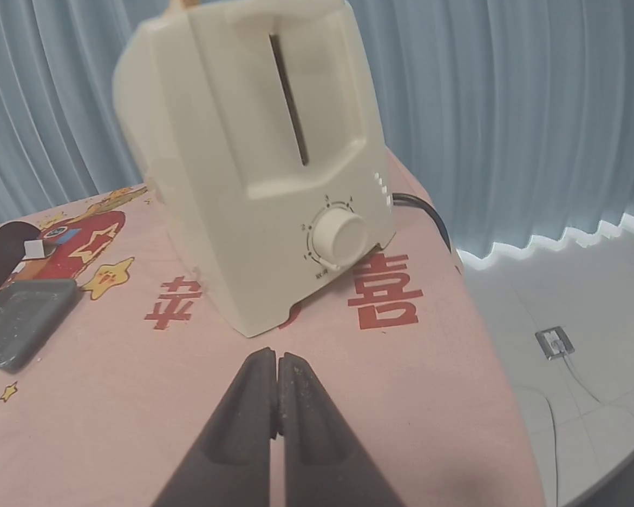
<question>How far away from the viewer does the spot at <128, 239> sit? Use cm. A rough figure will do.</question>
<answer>28 centimetres.</answer>
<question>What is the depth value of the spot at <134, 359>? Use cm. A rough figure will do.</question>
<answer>15 centimetres.</answer>
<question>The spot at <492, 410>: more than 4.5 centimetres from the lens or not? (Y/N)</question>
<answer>Y.</answer>
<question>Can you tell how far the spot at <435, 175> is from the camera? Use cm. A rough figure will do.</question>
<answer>99 centimetres.</answer>
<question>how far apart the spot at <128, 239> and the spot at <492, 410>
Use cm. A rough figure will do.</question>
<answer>35 centimetres.</answer>
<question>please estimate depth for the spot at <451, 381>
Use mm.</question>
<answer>126 millimetres.</answer>
